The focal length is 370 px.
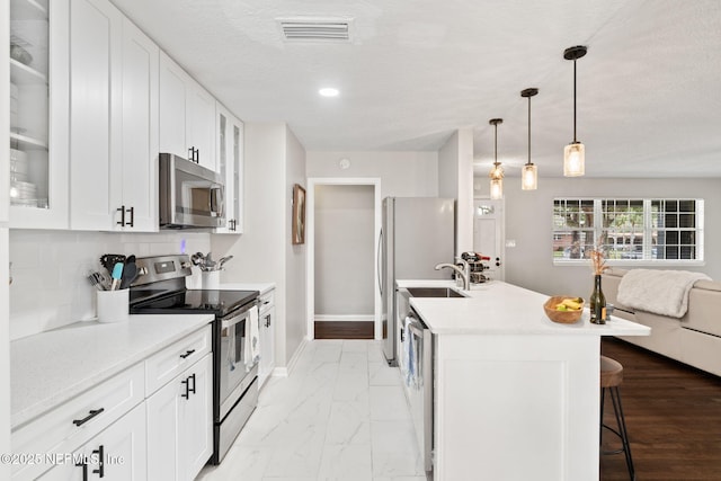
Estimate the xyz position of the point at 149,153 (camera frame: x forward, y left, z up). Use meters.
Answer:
(2.10, 1.20, 0.49)

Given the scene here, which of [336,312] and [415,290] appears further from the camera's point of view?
[336,312]

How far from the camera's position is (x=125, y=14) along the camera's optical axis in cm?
188

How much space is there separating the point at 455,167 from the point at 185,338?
3.08 m

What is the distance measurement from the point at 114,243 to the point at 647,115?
4.63 m

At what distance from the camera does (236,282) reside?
3.69 m

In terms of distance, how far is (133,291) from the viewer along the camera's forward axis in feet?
7.69

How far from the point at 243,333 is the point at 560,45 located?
2691 mm

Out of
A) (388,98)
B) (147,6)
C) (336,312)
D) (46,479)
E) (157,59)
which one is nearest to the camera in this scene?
(46,479)

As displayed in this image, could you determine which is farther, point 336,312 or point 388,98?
point 336,312

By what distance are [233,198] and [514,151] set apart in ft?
12.2

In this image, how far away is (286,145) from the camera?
12.3 ft

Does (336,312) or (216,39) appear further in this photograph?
(336,312)

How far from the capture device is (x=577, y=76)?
2676 millimetres

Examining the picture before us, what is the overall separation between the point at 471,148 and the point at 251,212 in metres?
2.36

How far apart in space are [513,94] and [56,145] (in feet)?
9.60

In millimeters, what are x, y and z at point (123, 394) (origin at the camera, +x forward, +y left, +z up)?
(1355, 869, -566)

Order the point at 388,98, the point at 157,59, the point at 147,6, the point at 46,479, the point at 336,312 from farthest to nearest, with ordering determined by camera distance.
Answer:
the point at 336,312 → the point at 388,98 → the point at 157,59 → the point at 147,6 → the point at 46,479

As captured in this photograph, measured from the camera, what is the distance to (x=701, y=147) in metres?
4.75

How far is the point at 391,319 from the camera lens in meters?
4.09

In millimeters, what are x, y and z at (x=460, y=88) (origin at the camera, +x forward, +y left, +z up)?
(2818, -760, 1159)

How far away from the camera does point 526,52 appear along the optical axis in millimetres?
2248

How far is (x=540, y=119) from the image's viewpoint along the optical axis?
3.68 metres
